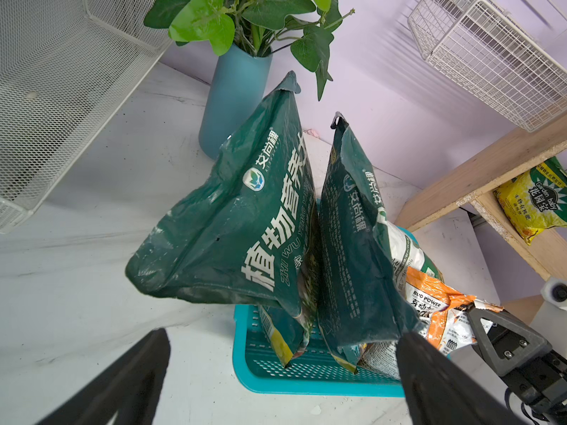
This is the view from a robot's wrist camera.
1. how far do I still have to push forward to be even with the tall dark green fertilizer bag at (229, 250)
I'd say 0.070 metres.
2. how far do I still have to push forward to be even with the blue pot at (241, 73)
I'd say 0.332 metres.
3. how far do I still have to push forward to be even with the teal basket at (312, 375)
I'd say 0.113 metres.
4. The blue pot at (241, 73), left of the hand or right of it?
I'd say left.
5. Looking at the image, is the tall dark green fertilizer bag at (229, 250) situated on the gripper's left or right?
It's left for the tall dark green fertilizer bag at (229, 250).
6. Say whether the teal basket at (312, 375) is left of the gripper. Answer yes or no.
no
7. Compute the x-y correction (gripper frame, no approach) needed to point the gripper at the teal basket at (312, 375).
The in-plane displacement from the gripper axis to the teal basket at (312, 375) amounts to 0.029 metres right and 0.216 metres down.
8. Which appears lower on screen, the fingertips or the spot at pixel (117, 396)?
In the frame, the spot at pixel (117, 396) appears lower than the fingertips.
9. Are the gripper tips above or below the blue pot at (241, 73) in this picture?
The gripper tips appear below the blue pot at (241, 73) in the picture.
